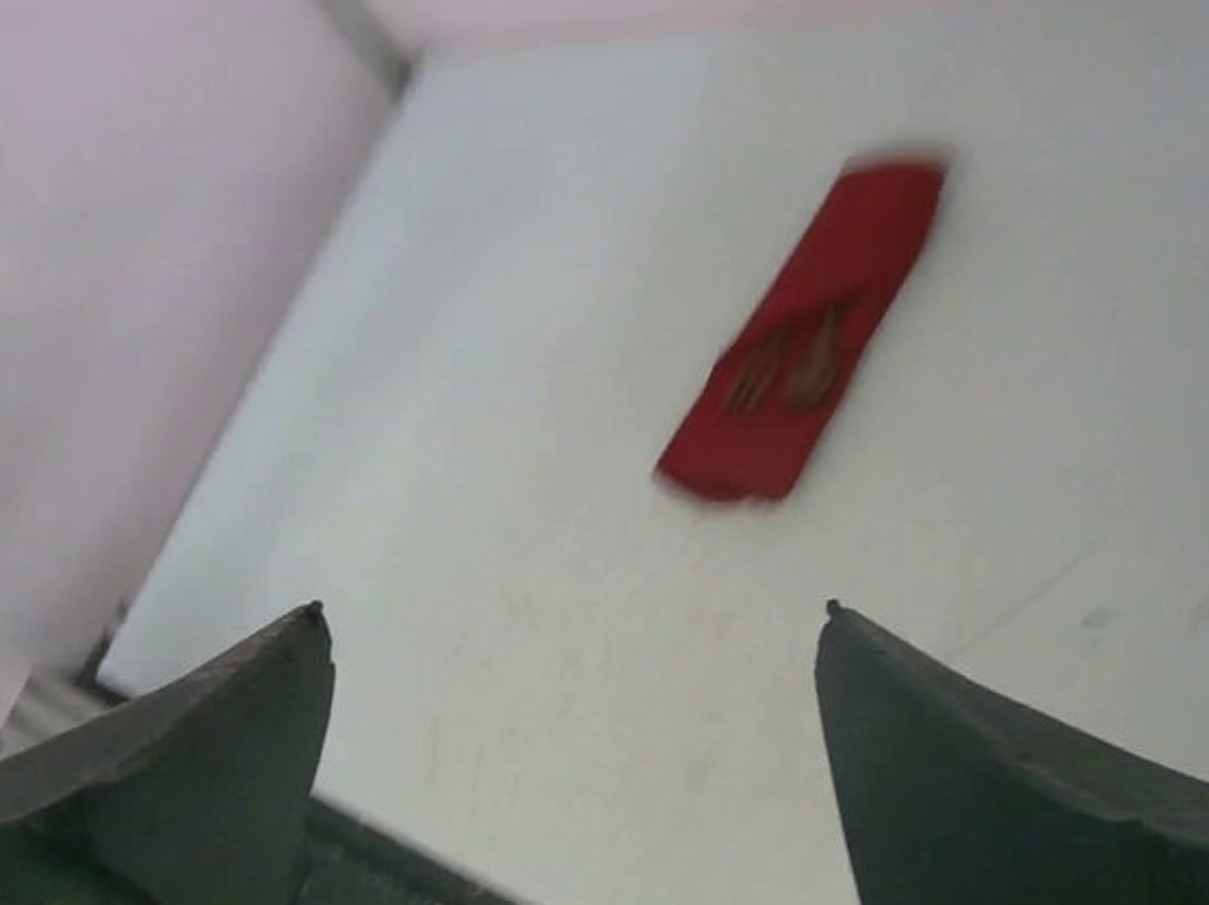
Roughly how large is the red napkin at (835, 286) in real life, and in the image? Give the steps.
Real size ≈ 26.5 cm
Edge pixels: (709, 502), (912, 156)
Size in pixels = √((912 − 709)² + (502 − 156)²) = 401 px
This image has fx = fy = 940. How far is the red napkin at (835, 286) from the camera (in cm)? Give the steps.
Depth = focal length × real size ÷ size in pixels = 940 × 26.5 ÷ 401 = 62.1 cm
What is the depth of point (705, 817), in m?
0.52
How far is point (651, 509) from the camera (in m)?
0.62
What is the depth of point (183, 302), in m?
0.90
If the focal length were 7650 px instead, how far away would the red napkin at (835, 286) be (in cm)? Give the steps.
Depth = focal length × real size ÷ size in pixels = 7650 × 26.5 ÷ 401 = 505.5 cm
